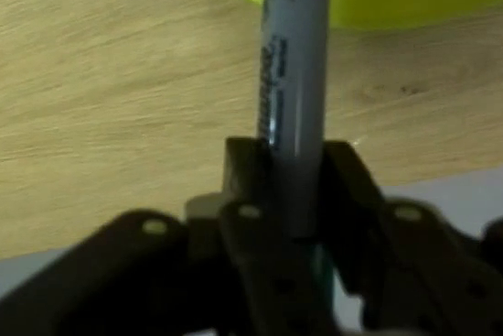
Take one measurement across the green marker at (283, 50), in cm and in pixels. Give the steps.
True size: about 1.5 cm
Edges: (261, 49), (325, 52)
Size in pixels = sqrt((325 - 261)^2 + (52 - 49)^2) = 64 px
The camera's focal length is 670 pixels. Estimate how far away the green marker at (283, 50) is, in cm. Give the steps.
Distance = focal length * true size / size in pixels = 670 * 1.5 / 64 = 15.7 cm
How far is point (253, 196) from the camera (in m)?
0.136
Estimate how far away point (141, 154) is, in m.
0.451
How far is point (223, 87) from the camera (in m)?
0.403
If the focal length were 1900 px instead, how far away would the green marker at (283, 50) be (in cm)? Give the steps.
Distance = focal length * true size / size in pixels = 1900 * 1.5 / 64 = 44.5 cm
